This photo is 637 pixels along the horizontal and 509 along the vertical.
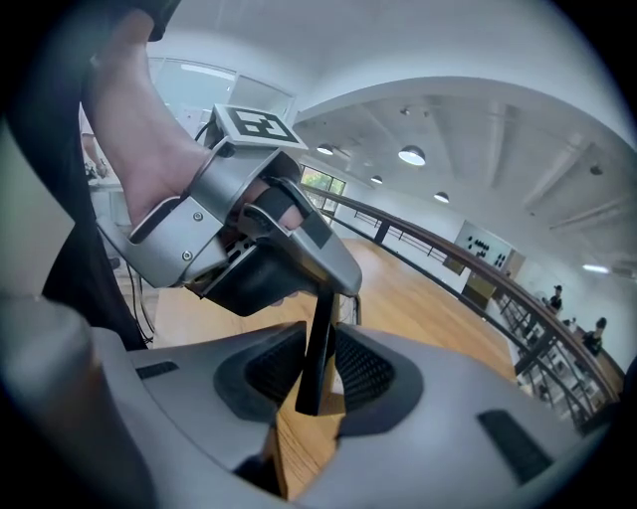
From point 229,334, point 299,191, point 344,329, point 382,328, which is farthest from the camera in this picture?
point 382,328

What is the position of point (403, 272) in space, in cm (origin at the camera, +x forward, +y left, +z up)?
(66.0, -39.8, -10.8)

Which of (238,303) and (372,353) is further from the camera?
(238,303)

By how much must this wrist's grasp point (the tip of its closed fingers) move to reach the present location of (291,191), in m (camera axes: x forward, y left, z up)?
(0.005, 0.016, 0.099)

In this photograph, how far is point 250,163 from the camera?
92 mm

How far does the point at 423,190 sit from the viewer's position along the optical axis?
15.012ft

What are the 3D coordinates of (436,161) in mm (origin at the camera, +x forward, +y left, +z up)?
(3403, -3450, 2646)

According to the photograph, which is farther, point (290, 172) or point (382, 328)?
point (382, 328)

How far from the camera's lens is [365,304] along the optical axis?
36.7cm

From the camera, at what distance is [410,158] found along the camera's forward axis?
87.24 inches

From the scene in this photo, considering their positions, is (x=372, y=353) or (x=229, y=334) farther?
(x=229, y=334)

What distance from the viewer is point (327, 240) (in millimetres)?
118

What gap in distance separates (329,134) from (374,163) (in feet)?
6.560

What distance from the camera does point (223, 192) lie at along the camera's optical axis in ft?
0.272

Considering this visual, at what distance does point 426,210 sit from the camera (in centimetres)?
481.0

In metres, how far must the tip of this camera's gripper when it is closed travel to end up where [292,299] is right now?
0.215

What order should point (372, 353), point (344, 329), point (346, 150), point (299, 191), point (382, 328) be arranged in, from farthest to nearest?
point (346, 150) → point (382, 328) → point (299, 191) → point (344, 329) → point (372, 353)

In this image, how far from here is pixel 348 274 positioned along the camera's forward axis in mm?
124

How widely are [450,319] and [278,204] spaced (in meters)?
0.643

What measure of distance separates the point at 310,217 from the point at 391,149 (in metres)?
5.416

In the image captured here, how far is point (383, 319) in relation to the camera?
0.332 m

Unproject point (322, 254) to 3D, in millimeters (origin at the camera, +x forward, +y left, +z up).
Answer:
(114, -2, -3)

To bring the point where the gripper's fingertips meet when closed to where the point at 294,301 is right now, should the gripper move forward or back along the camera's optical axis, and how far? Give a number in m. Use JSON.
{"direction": "forward", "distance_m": 0.199}

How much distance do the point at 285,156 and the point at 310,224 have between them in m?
0.059

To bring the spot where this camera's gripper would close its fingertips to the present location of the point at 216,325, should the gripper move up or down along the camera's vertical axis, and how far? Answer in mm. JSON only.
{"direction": "down", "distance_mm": 67}

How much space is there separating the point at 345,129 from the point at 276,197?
5.119 m

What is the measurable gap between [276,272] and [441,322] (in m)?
0.541
